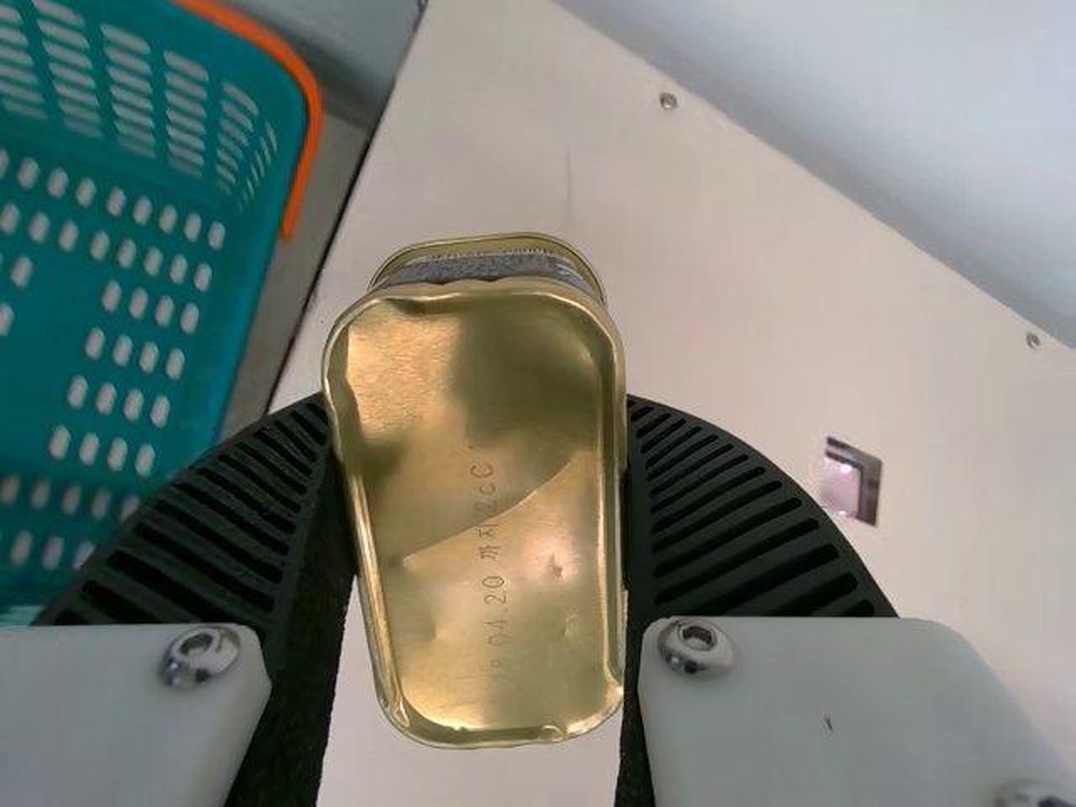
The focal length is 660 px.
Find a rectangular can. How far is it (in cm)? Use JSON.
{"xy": [473, 374], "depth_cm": 10.3}
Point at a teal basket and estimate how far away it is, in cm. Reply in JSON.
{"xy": [155, 126], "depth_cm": 46.2}
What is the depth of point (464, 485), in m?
0.108
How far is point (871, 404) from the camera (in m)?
0.508
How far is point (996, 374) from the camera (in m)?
0.595
